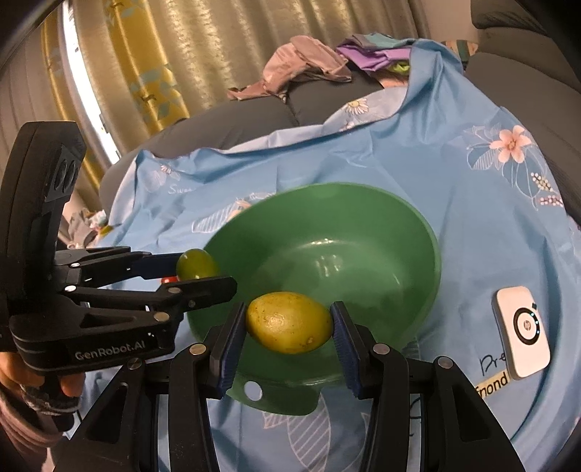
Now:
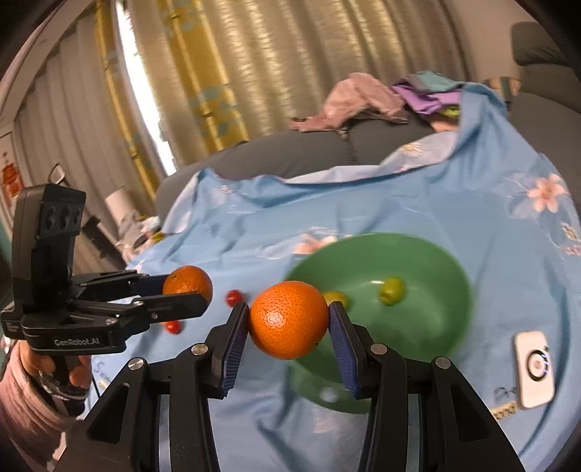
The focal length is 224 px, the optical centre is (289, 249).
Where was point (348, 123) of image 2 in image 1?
[287, 86]
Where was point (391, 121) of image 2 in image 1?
[334, 80]
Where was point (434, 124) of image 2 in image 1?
[382, 81]
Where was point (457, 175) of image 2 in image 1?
[409, 129]
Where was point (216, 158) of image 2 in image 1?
[155, 139]
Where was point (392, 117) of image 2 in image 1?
[335, 76]
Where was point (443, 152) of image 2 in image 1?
[392, 107]
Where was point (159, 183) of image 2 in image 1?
[103, 174]
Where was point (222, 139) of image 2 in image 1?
[163, 121]
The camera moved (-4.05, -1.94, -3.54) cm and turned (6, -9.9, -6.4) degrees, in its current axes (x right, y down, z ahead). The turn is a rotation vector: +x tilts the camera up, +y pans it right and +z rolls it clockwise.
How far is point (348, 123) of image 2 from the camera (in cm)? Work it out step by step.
Match in image 1: (287, 86)
Lens distortion: too large to triangulate
Estimated depth: about 58.7 cm
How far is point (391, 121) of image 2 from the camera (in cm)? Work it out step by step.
Match in image 1: (334, 80)
Lens distortion: too large to triangulate
Estimated depth: about 52.5 cm
